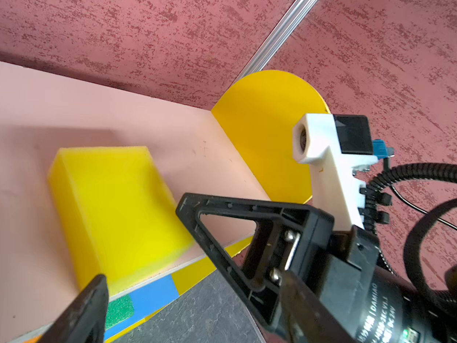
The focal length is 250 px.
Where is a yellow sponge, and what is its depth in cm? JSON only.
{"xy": [127, 236], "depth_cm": 14.6}
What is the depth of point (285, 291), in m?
0.088
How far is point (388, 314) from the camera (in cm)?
13.1
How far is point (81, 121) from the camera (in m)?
0.227
